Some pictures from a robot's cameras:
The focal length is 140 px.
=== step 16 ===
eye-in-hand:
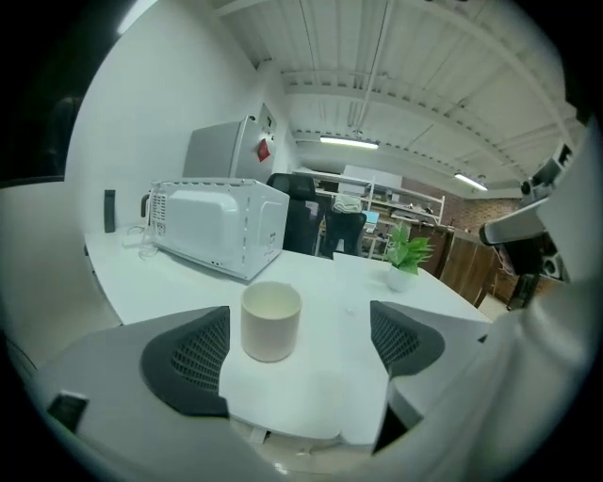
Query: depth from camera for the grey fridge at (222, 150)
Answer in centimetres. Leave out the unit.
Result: 75.8
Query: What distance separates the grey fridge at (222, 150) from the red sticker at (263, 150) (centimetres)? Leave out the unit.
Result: 32.5
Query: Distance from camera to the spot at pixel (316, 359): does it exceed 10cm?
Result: yep
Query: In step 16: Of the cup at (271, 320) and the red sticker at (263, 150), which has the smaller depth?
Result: cup
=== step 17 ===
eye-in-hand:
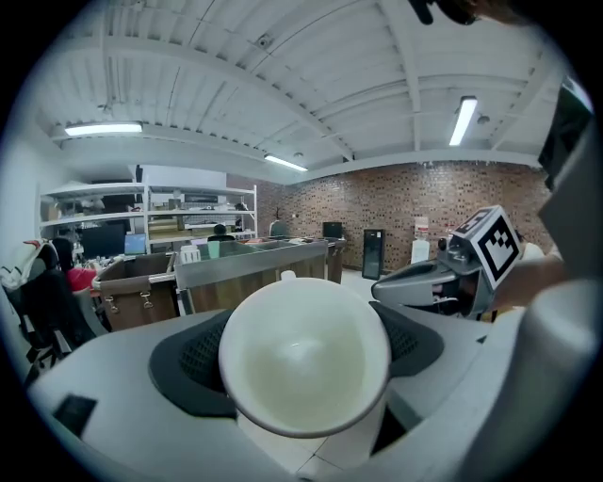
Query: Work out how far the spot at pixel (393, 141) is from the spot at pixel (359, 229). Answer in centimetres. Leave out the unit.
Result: 206.1
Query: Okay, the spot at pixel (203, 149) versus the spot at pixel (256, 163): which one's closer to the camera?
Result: spot at pixel (203, 149)
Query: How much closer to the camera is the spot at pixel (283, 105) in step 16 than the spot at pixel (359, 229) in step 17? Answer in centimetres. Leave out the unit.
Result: 148.9
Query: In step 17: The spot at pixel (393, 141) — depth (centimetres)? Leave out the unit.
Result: 230.7
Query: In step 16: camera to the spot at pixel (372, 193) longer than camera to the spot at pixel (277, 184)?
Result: yep
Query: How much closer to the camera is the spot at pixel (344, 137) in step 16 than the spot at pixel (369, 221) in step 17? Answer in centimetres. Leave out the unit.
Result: 64.1
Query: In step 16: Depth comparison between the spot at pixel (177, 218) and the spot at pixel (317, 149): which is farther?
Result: spot at pixel (317, 149)
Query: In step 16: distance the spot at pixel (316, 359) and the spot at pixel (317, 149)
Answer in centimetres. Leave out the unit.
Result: 425.7
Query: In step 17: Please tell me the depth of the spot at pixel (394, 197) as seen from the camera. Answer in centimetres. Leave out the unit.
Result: 262.6
